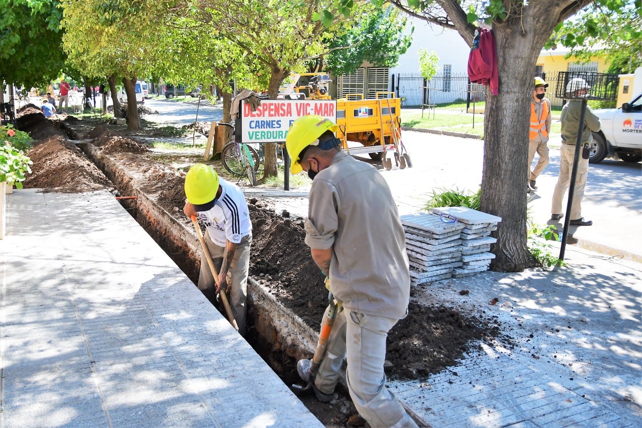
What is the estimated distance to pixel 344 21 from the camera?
1072 cm

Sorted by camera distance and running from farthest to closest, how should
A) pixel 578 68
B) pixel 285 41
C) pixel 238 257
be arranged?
pixel 578 68, pixel 285 41, pixel 238 257

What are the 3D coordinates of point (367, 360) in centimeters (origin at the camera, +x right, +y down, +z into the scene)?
(26, 82, 318)

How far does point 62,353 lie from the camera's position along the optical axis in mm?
4250

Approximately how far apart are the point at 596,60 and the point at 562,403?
2939 cm

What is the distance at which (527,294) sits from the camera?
5.50 metres

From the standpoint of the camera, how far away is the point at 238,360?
4.25 m

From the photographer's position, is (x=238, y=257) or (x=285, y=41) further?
(x=285, y=41)

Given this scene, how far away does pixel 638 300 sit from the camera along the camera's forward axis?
5.48 meters

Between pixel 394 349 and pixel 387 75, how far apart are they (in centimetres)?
3400

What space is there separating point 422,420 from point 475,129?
1875 cm

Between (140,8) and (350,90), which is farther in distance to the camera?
(350,90)

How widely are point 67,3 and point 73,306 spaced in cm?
892

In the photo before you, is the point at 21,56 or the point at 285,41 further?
the point at 21,56

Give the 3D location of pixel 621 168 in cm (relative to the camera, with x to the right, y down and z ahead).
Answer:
(724, -110, 1367)

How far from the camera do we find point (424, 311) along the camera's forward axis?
15.9 feet

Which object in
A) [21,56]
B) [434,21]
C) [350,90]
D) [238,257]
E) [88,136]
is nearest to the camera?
[238,257]

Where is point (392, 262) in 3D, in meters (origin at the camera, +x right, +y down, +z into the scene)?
(0.39, 0.27, 3.14)

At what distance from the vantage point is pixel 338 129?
3656 millimetres

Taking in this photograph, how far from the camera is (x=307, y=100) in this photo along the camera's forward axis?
1056 cm

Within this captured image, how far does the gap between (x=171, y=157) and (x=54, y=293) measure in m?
10.0

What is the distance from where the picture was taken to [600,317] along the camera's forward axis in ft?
16.5

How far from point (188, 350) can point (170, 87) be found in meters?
56.3
